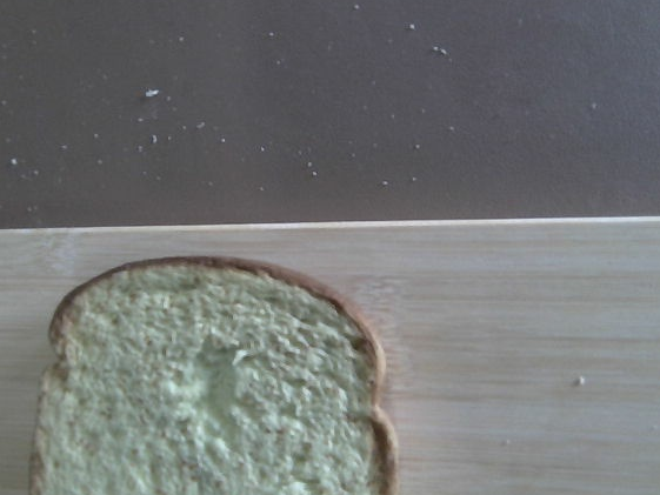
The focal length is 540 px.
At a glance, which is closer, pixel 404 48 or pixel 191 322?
pixel 191 322

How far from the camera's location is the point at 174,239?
18.3cm

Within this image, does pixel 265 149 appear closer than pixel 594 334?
No

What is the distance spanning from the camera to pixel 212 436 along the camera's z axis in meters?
0.16

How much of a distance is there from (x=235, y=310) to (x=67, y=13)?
14.0cm

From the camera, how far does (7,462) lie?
0.19 m

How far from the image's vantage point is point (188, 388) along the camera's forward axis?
0.532ft

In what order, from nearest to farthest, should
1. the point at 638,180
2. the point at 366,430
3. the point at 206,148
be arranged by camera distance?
the point at 366,430, the point at 638,180, the point at 206,148

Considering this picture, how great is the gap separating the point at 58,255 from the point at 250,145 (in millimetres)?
78

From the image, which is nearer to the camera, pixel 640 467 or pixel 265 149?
pixel 640 467

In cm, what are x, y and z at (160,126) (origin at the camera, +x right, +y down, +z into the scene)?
(-6.3, -4.5, 20.2)

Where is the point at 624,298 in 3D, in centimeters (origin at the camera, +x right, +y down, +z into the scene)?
(8.7, 1.5, 16.3)

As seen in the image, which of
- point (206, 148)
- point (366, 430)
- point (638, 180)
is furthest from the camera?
point (206, 148)

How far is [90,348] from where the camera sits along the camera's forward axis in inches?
6.53

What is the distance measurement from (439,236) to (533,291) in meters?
0.03

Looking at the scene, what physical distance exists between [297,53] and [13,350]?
147mm

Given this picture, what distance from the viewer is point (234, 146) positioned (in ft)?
0.65

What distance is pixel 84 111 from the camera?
0.677 feet

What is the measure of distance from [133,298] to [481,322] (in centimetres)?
10.7

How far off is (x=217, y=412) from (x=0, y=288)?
9.6 cm

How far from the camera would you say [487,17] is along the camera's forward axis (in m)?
0.18

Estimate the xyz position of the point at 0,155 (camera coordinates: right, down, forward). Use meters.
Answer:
(-0.129, -0.036, 0.211)

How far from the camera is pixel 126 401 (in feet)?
0.54
